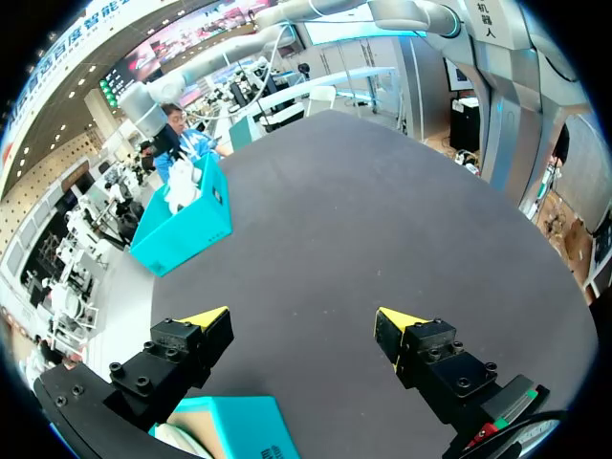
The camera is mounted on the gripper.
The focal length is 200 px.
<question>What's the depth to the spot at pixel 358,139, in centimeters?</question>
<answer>64.9 centimeters</answer>
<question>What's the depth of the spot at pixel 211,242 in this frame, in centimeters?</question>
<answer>51.8 centimeters</answer>
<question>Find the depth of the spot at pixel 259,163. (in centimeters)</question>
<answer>75.2 centimeters</answer>
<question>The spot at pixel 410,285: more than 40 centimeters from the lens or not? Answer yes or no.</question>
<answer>No</answer>
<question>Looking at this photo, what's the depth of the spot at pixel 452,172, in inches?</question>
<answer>16.1 inches</answer>
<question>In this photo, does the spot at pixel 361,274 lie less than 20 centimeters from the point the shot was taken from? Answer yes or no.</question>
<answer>No</answer>
